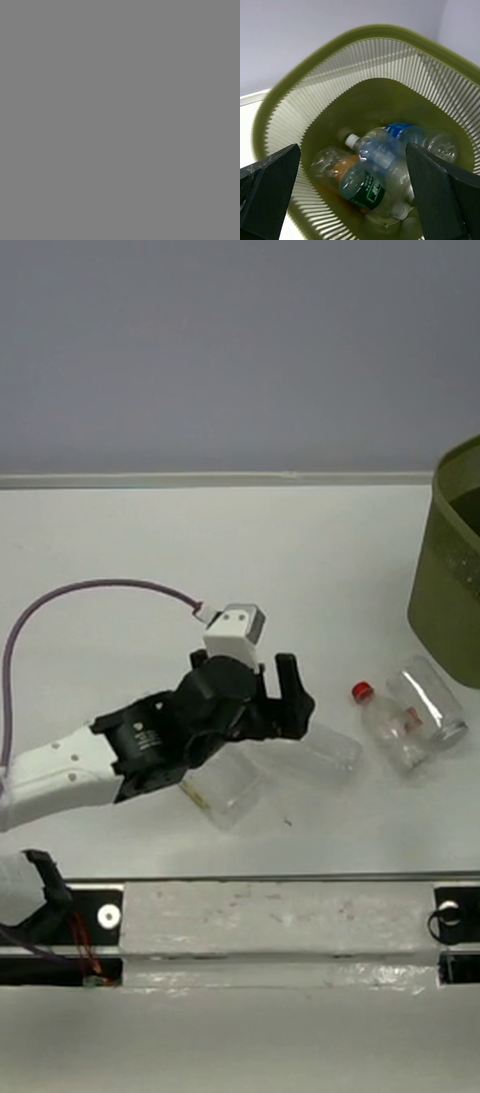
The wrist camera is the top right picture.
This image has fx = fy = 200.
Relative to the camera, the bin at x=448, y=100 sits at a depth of 27.9 centimeters.
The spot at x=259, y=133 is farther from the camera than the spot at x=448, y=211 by 14.1 centimeters.
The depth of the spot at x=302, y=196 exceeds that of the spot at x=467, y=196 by 17.0 centimeters.
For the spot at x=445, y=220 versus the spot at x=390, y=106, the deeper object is the spot at x=390, y=106.
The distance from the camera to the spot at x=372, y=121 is 40.3 centimeters.
